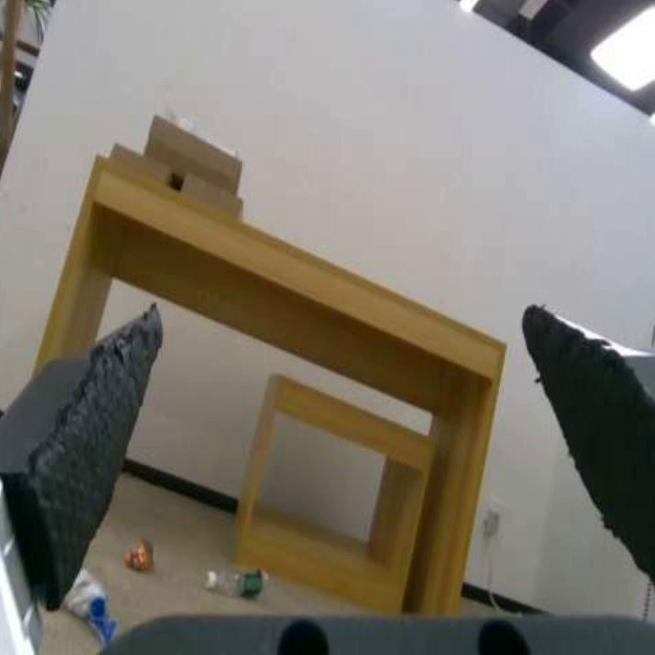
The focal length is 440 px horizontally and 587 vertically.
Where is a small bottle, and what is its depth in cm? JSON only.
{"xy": [236, 585], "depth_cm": 116.5}
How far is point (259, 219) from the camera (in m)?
1.90
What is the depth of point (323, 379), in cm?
193.6
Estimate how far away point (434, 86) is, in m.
2.07
